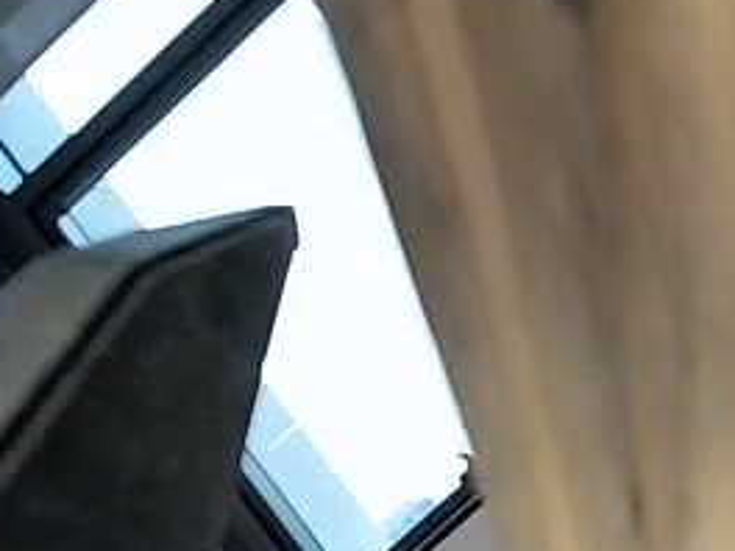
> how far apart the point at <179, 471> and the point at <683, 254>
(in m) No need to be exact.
0.05m.
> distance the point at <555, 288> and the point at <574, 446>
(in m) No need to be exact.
0.02m.
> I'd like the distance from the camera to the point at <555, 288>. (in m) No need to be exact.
0.08m.
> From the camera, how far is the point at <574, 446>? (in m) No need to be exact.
0.09m.
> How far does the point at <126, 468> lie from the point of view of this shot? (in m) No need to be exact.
0.07m.
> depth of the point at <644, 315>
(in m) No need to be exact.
0.08m.
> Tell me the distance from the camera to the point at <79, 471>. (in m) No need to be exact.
0.07m.
